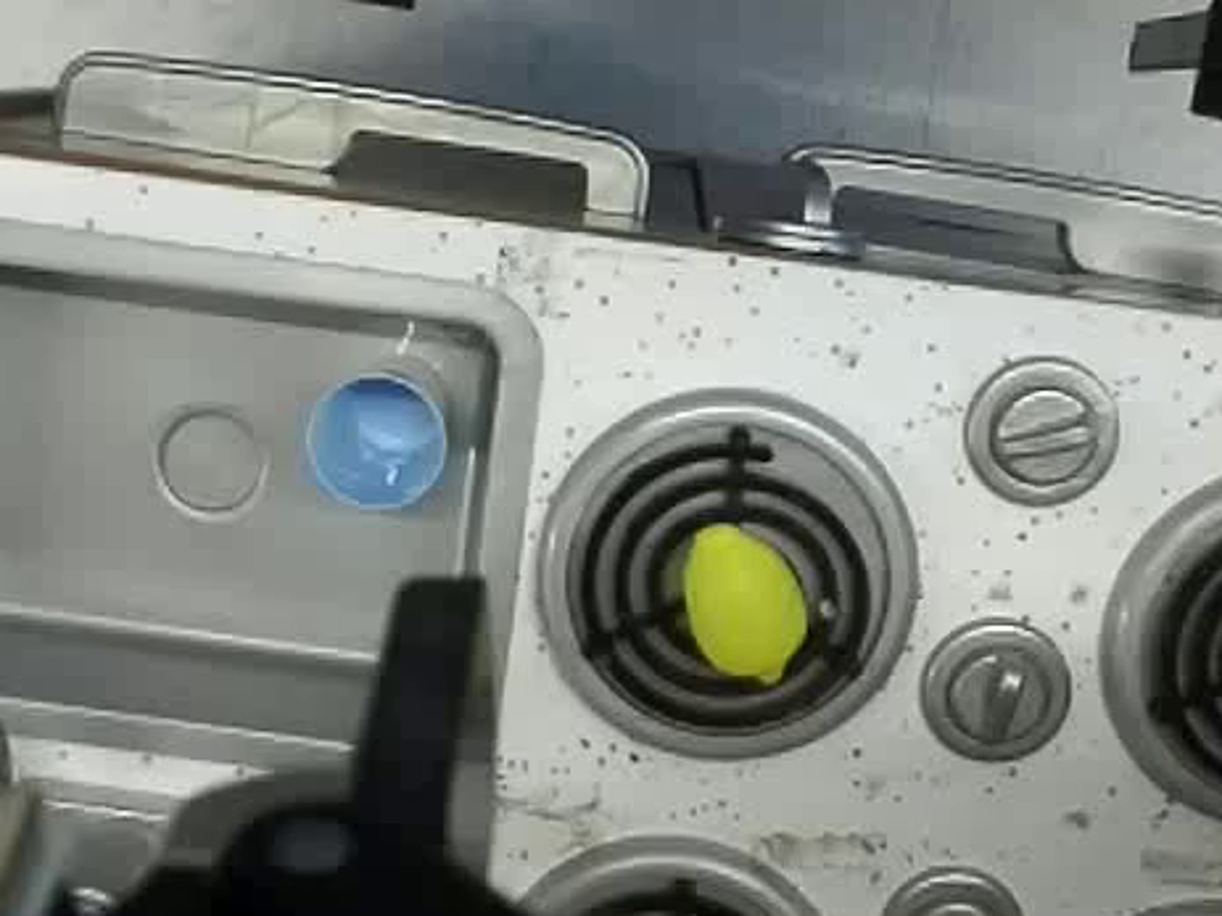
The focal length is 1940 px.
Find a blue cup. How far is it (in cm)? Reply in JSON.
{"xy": [376, 442], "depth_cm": 66.6}
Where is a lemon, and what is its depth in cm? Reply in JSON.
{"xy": [745, 600], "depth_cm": 64.4}
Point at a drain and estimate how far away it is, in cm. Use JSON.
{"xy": [209, 463], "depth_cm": 73.9}
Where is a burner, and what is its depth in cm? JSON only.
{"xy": [616, 579], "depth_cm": 67.0}
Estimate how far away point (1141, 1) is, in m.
1.182
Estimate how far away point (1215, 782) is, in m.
0.687
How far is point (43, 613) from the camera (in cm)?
74.5
